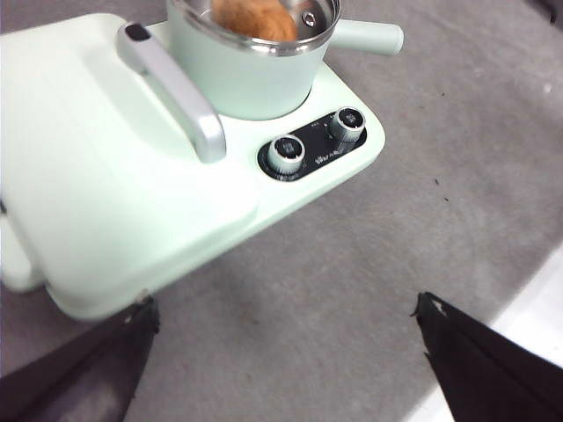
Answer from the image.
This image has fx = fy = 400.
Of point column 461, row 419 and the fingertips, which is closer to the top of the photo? The fingertips
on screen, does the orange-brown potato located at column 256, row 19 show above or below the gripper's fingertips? Above
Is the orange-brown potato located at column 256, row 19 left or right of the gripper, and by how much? Left: 2.9 centimetres
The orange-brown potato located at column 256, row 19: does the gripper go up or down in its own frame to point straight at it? Up
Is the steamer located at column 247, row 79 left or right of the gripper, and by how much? Left: 3.7 centimetres
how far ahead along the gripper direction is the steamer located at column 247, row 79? 26.5 centimetres
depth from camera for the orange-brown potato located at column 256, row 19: 35.5 centimetres
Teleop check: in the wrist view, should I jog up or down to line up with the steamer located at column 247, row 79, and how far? Up: 5.7 centimetres
